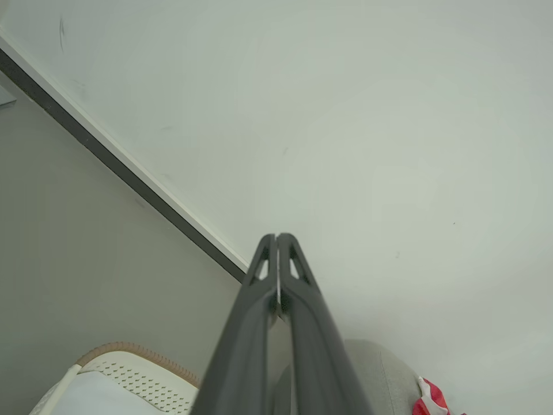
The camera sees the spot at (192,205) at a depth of 0.73 m.
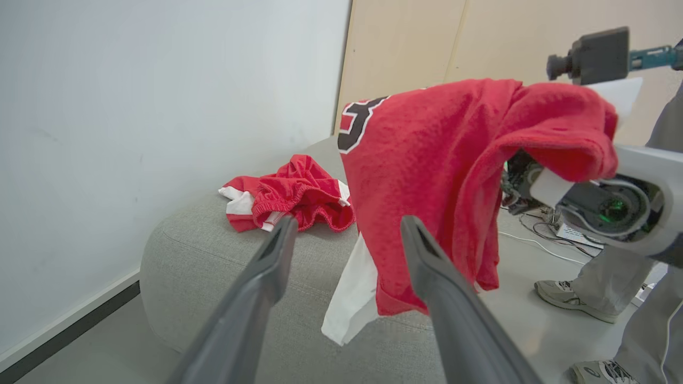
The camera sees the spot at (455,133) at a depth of 0.18 m.
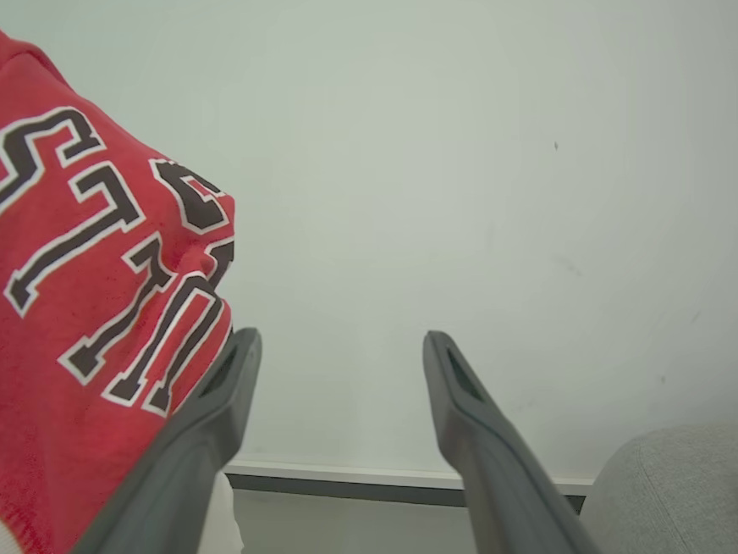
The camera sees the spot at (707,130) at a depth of 0.51 m.
